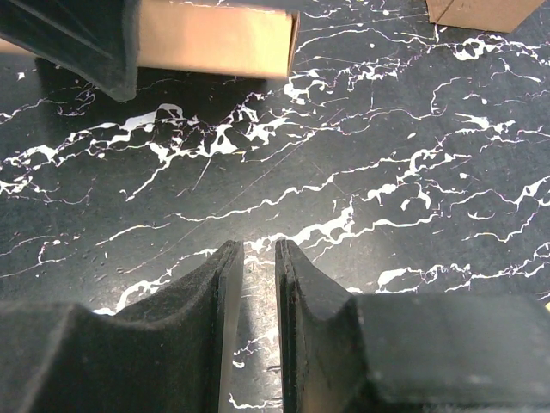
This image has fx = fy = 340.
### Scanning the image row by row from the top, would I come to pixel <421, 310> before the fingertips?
No.

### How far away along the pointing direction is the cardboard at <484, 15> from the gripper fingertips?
11.3 in from the fingertips.

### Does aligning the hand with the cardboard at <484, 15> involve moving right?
yes

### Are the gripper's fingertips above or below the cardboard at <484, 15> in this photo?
The gripper's fingertips appear below the cardboard at <484, 15> in the photo.

